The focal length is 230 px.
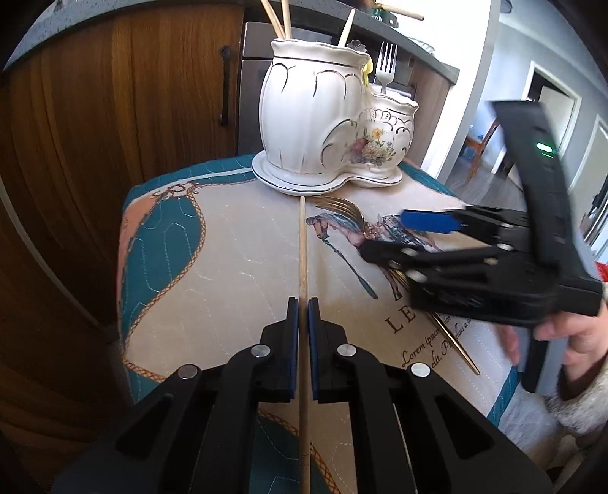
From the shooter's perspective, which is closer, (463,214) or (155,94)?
(463,214)

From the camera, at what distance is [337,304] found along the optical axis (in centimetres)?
15.8

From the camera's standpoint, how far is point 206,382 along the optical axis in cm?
6.4

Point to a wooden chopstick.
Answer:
(303,251)

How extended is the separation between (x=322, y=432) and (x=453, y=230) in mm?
181

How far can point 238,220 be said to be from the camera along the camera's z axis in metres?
0.199

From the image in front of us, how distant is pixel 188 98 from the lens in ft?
0.969

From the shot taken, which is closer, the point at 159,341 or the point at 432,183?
the point at 159,341

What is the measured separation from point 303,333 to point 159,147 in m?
0.387

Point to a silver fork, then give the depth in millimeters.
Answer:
(385, 63), 215 millimeters

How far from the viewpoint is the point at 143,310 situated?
12.7cm

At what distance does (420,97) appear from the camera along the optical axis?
26.79 inches

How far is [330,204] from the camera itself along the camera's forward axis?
235 millimetres

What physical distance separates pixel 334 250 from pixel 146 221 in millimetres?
172

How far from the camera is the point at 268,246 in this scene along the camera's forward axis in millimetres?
186

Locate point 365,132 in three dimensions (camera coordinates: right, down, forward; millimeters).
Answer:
(60, -110, 195)

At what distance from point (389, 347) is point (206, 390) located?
121 millimetres

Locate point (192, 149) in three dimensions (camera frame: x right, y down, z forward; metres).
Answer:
(-0.198, -0.183, 0.366)
